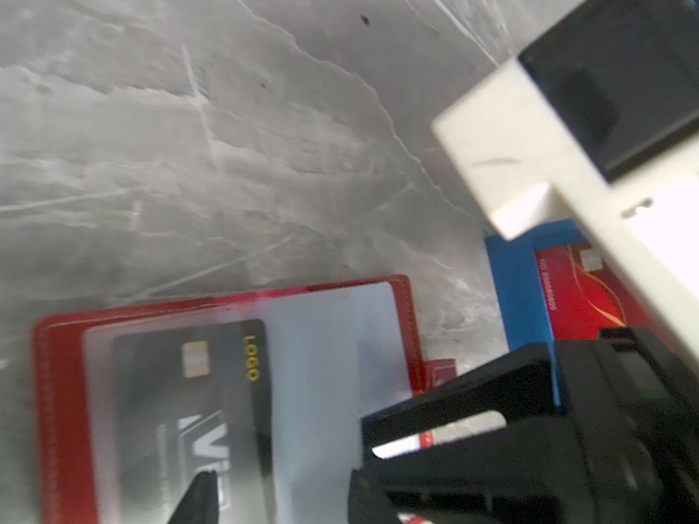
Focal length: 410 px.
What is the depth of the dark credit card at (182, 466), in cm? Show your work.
True span: about 5.3 cm
Edge pixels: (119, 470), (271, 461)
Span in pixels = sqrt((271 - 119)^2 + (470 - 461)^2) = 152 px
Depth = focal length * true span / span in pixels = 410 * 5.3 / 152 = 14.3 cm
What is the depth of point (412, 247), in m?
0.21
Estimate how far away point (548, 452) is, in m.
0.09
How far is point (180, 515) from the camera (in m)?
0.08
